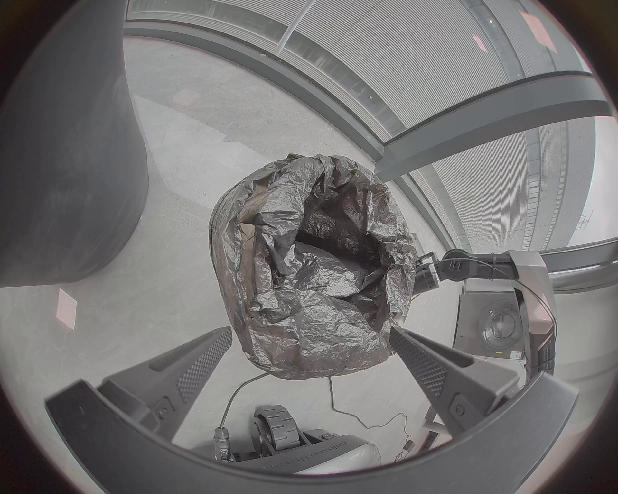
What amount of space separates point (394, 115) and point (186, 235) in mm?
811

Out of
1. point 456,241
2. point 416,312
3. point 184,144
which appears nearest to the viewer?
point 184,144

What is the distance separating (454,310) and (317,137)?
1814 millimetres

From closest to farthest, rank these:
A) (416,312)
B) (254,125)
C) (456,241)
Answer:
(254,125) < (416,312) < (456,241)

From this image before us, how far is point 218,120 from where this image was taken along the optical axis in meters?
0.311

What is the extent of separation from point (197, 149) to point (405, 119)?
0.753 meters

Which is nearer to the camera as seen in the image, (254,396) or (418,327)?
(254,396)

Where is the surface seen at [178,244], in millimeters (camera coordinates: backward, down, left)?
(-265, -8, 246)

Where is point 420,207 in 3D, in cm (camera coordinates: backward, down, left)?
(-82.4, -22.9, -62.6)

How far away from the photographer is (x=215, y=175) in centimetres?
30.9

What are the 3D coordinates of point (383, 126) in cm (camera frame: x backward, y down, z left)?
(-56.2, -50.5, -30.9)

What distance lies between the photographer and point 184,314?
25.5 centimetres

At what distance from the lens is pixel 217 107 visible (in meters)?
0.308

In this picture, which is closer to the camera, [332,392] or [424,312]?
[332,392]

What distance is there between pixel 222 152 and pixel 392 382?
1046mm

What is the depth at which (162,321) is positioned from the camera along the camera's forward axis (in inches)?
9.06

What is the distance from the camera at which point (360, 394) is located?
470mm

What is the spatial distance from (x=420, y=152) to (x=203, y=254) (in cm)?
67.0

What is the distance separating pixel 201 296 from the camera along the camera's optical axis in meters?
0.278

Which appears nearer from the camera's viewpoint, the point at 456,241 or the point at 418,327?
the point at 418,327

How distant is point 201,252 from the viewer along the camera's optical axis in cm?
28.7

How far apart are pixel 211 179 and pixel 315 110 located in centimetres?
44.8

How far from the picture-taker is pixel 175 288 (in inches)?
9.95
